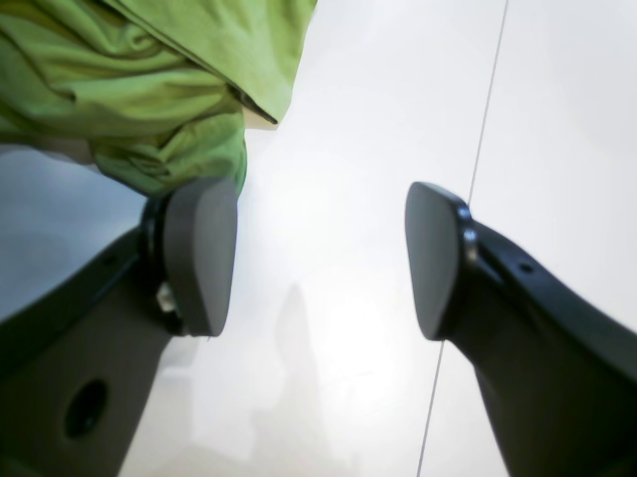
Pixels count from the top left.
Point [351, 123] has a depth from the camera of 0.23 m.
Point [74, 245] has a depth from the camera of 0.18 m.
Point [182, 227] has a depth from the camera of 0.08 m.
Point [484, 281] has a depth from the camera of 0.08 m.
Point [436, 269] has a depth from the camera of 0.09 m.
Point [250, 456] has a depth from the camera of 0.19 m.
